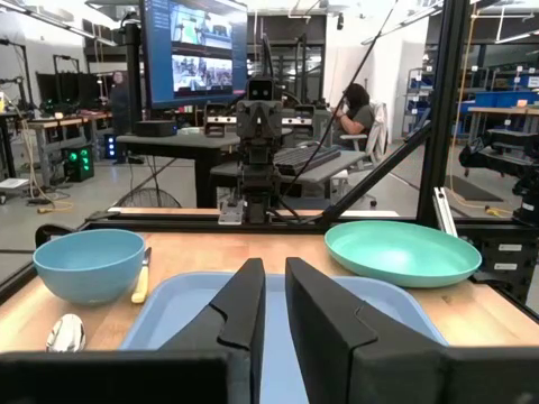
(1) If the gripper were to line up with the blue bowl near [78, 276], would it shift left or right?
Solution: left
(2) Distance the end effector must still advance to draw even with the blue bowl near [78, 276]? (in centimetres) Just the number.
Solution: 30.3
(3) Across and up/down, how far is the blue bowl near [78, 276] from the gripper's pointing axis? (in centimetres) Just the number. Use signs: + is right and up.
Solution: (-21.2, -18.5)
